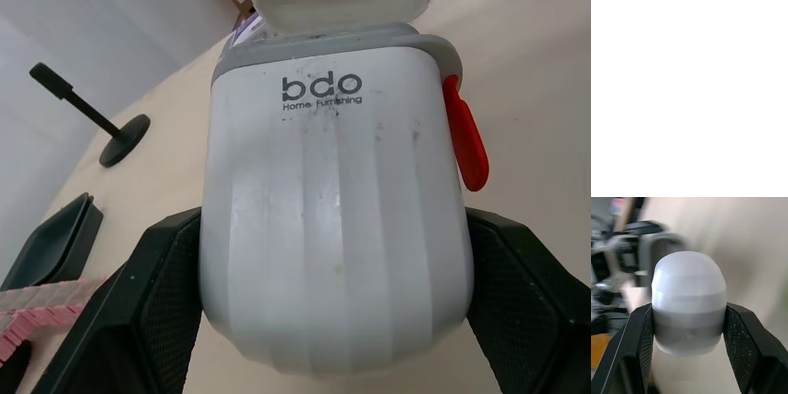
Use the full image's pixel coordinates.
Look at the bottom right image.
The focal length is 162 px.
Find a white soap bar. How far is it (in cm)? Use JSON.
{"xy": [687, 295], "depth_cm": 7.8}
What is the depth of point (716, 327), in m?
0.084
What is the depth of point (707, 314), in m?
0.080
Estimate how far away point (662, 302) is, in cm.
8.2
